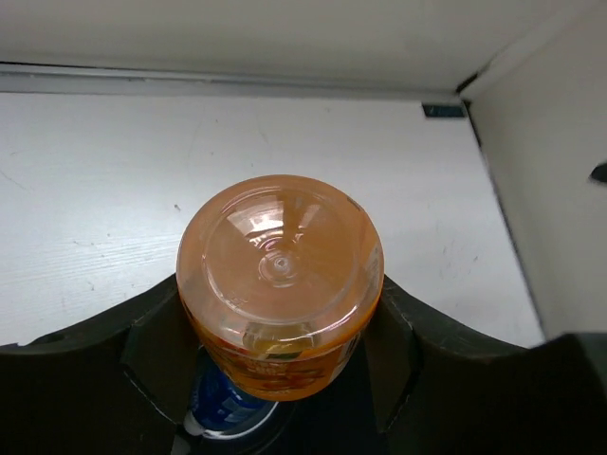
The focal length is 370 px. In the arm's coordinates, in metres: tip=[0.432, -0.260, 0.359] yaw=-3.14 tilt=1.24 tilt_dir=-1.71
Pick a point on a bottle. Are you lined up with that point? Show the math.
Bottle: at (281, 258)
Where the gripper would land if lowered vertically: (283, 272)
Error right in the picture ≈ -0.013 m
Error up in the picture ≈ -0.003 m
Picture right, in the arm's axes = (cos(yaw), sin(yaw)) = (cos(-3.14), sin(-3.14)) = (-1.000, -0.002)
Picture up, in the arm's axes = (-sin(yaw), cos(yaw)) = (0.002, -1.000)
Move = error right × picture right + error up × picture up = -0.013 × (-1.000, -0.002) + (-0.003) × (0.002, -1.000) = (0.013, 0.003) m
New position = tip + move = (0.432, -0.260) + (0.013, 0.003) = (0.445, -0.257) m
Length of the move = √(0.013² + 0.003²) = 0.013 m
Lined up (within 0.02 m)? 0.013 < 0.02, so yes
